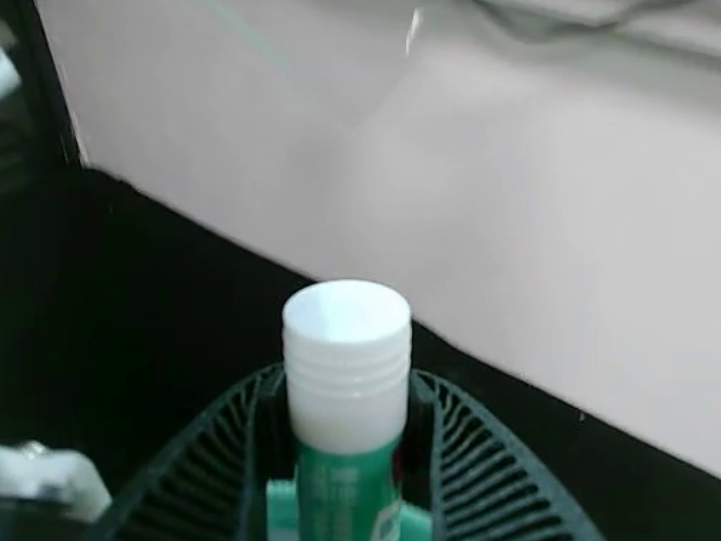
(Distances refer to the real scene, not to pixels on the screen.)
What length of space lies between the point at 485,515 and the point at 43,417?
17.01 inches

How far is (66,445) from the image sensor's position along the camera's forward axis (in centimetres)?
43.0

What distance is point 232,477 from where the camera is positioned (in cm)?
9.7

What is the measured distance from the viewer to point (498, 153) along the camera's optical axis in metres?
0.337

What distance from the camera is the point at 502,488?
95mm

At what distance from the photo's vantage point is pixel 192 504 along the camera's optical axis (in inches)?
3.60

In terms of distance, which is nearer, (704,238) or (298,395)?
(298,395)

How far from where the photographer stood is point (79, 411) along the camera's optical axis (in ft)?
1.483

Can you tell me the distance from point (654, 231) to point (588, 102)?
71 mm

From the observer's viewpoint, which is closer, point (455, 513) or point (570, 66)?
point (455, 513)

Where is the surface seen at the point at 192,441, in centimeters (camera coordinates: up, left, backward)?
(-2.7, 2.7, -10.3)

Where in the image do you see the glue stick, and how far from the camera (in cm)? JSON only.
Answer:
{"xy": [344, 354], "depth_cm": 10.8}

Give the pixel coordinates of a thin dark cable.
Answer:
[537, 33]

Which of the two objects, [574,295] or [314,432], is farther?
[574,295]

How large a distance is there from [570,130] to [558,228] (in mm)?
56

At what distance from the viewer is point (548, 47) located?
29.0 cm

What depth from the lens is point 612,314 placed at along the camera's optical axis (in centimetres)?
35.4

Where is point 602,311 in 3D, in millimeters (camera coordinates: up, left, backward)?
(-23, -134, -356)

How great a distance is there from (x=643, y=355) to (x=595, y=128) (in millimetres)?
137
